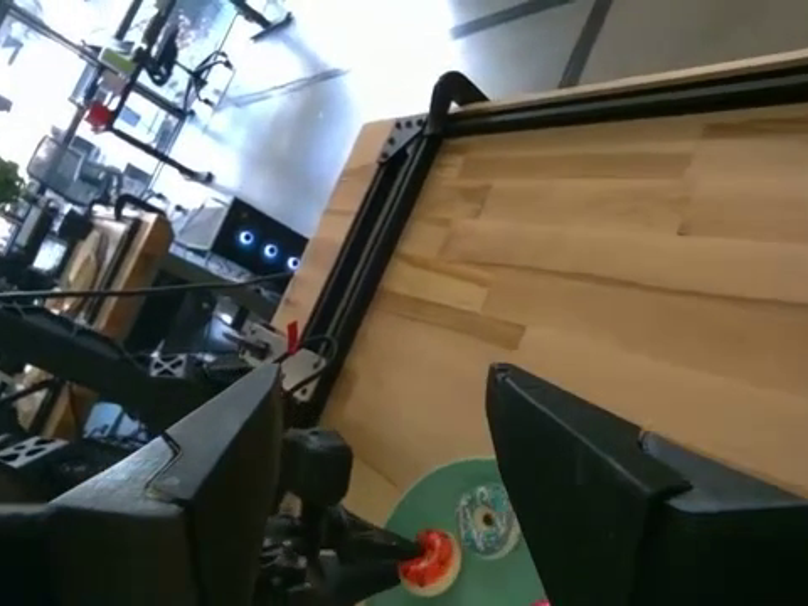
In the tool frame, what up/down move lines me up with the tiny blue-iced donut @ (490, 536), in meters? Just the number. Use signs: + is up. -0.222
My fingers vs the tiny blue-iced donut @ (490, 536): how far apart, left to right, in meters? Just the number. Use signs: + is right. 0.088
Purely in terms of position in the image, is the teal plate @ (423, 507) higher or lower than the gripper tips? Lower
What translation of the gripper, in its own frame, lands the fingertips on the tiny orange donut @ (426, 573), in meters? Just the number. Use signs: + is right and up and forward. (0.048, -0.262, 0.199)
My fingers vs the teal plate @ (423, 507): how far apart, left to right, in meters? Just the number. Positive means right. 0.049
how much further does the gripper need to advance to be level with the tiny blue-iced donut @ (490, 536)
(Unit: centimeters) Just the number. 19.3
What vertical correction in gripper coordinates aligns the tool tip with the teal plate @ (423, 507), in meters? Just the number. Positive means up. -0.240
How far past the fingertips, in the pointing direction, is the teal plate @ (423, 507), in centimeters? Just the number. 24.0
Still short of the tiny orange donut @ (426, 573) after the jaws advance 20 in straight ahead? No
